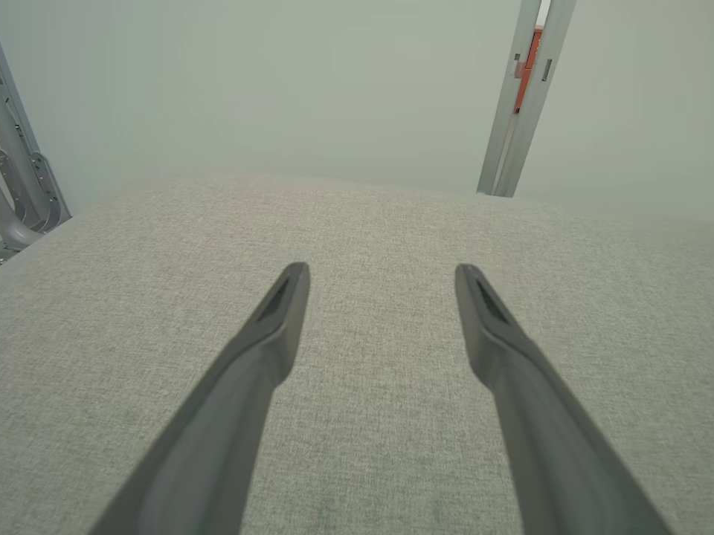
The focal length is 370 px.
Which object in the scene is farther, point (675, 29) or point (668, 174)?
point (668, 174)

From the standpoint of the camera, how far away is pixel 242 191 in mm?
408

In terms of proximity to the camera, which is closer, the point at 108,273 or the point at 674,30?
the point at 108,273

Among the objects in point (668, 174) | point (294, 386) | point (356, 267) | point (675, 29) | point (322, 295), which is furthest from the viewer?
point (668, 174)

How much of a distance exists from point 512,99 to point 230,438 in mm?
731

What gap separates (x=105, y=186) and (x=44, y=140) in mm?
151

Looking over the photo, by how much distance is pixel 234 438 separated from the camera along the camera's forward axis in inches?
2.48

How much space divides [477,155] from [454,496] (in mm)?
659

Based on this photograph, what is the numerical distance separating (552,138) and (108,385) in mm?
746

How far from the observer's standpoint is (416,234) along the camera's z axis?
13.24 inches

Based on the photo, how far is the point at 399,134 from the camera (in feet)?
2.285

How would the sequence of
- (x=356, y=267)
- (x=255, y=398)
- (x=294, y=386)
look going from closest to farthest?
1. (x=255, y=398)
2. (x=294, y=386)
3. (x=356, y=267)

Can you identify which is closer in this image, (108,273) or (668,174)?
(108,273)

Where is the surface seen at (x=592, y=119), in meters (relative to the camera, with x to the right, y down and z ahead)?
(0.429, -0.271, 0.627)

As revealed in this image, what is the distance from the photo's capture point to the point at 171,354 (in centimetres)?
22.1

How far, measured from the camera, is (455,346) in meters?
0.231

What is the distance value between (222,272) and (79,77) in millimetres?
717

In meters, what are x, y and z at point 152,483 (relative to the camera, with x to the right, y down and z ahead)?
(-0.030, 0.032, 0.054)

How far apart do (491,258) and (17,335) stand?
13.68 inches

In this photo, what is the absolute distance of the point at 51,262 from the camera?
29.8 cm

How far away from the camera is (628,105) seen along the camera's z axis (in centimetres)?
60.5

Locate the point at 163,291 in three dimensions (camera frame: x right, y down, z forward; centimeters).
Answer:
(-13.9, 1.7, 26.4)

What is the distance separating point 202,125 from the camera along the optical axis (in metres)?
0.731
